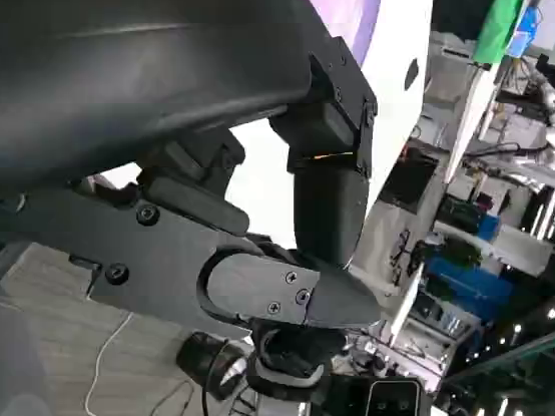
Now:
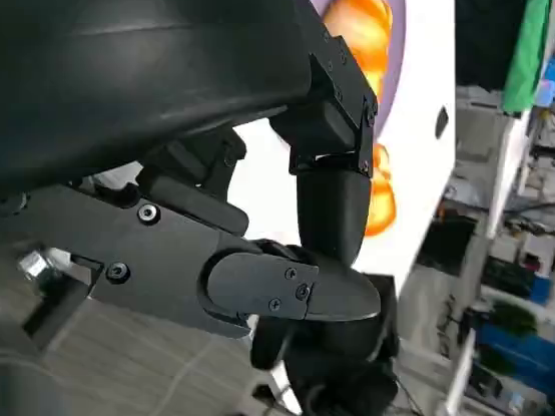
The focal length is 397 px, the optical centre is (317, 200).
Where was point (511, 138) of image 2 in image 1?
[478, 88]
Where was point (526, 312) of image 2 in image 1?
[473, 246]
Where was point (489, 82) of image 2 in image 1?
[464, 32]
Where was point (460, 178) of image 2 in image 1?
[426, 119]
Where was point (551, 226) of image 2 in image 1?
[505, 171]
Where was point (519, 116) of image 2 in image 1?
[489, 68]
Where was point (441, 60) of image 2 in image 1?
[417, 11]
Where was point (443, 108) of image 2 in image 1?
[414, 60]
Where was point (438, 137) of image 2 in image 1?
[407, 89]
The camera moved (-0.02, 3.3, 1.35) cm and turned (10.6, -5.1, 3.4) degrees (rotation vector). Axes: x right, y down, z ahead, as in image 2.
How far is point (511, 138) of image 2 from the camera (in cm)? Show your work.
In image 1: (478, 88)
Lens distortion: small
With the camera's turn undone = (478, 88) rotated by (-10.6, 5.1, -3.4) degrees = (509, 151)
Disparity in y = 151 - 138 = 13 px
Pixels from centre = 151 - 200 = -49 px
Depth = (focal length × move down - pixels from centre × move ahead) / disparity = (397 × 3.3 - (-49) × 1.35) / 13 = (1310.1 - (-66.15)) / 13 = 1376.25 / 13 = 105.9 cm
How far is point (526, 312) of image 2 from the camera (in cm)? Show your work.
In image 1: (473, 246)
Lens distortion: small
With the camera's turn undone = (473, 246) rotated by (-10.6, 5.1, -3.4) degrees = (527, 315)
Disparity in y = 315 - 312 = 3 px, too small to triangulate
Estimated depth ≈ 440.6 cm
